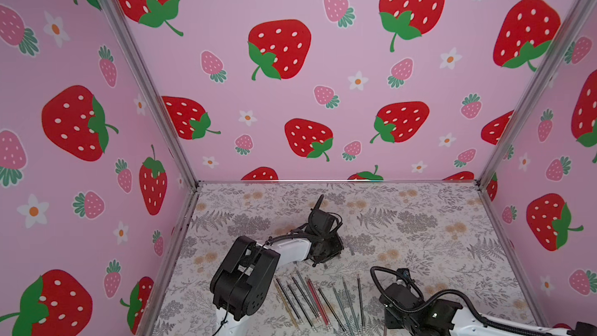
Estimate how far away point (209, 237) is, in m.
1.08
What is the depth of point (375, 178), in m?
1.27
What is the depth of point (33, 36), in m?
0.58
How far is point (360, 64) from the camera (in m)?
0.92
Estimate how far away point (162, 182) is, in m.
1.07
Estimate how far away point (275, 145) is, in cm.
114.4
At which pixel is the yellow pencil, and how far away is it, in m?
(279, 289), 0.947 m
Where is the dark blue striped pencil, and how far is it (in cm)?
(288, 284), 96.2 cm
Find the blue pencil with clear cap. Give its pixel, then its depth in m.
(314, 306), 0.912 m
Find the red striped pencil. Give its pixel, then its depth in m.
(325, 316), 0.889 m
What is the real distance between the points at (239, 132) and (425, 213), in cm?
74.7
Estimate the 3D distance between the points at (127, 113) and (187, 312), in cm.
61.7
